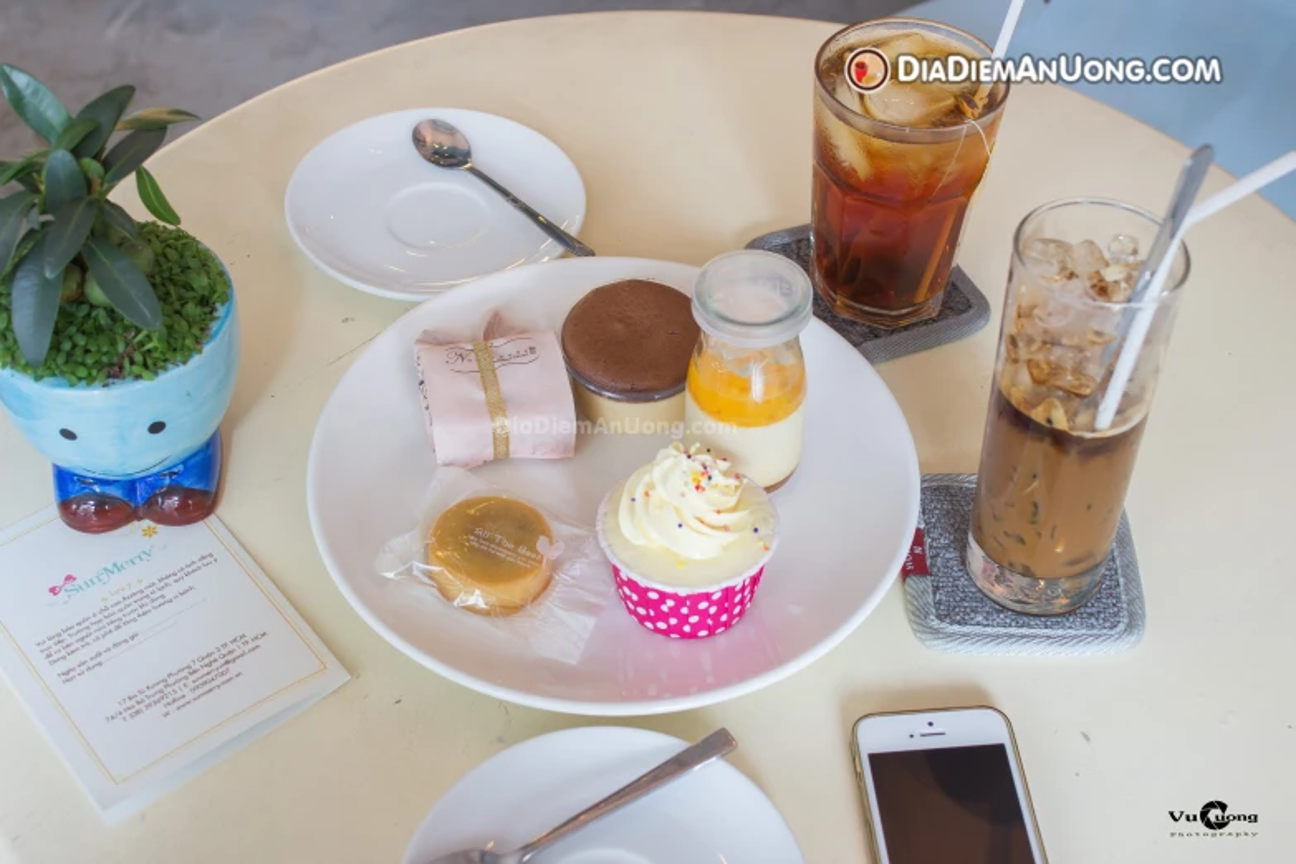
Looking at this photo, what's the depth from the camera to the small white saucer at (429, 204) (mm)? Roughly 826 millimetres.
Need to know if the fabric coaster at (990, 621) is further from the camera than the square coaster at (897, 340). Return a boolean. False
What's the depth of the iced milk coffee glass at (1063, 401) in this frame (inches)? Roughly 23.1 inches.
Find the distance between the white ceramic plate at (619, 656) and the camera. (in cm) Roughly 64.1 centimetres.
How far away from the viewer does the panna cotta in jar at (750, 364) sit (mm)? Roughly 648 millimetres.
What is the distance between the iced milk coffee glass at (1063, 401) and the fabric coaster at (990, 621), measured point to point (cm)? Roughly 10.6 centimetres.
